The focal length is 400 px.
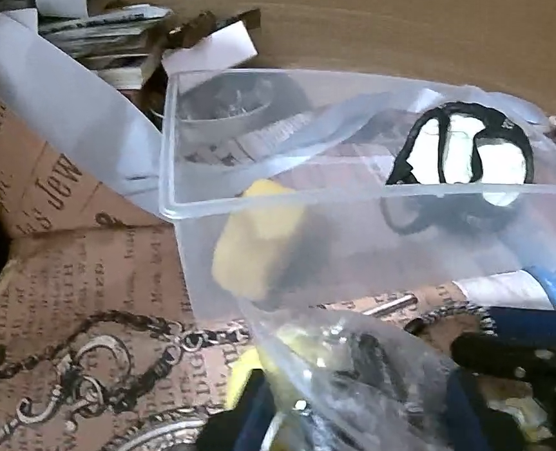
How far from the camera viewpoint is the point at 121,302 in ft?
0.64

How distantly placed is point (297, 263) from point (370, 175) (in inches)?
6.20

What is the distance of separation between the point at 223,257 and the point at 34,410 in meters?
0.12

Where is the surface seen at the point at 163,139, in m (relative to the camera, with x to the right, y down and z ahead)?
(-0.055, -0.041, 0.178)

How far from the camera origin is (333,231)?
16.3 centimetres

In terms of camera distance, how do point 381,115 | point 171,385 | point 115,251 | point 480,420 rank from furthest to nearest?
point 381,115, point 115,251, point 171,385, point 480,420

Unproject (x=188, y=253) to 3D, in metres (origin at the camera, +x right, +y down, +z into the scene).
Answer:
(-0.035, 0.010, 0.152)

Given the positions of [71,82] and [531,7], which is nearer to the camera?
[71,82]

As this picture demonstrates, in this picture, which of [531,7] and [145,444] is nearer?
[145,444]

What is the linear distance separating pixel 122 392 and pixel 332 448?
0.353 ft

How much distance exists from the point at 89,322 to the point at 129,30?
0.18 meters

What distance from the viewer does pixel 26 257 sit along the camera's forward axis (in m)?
0.22

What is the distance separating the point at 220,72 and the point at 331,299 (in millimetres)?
170

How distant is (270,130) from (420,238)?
0.569 ft

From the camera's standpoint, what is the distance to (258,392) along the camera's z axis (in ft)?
0.32

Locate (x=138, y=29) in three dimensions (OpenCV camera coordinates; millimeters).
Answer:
(-98, -131, 232)

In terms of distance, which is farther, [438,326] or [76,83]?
[76,83]

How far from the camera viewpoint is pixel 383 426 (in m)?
0.09

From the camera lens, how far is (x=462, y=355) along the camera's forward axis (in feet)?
0.50

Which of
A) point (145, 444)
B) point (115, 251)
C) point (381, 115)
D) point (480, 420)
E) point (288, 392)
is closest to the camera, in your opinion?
point (480, 420)

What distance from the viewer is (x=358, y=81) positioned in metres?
0.28

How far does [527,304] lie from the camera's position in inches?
7.92

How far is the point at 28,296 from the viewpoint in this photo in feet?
0.64
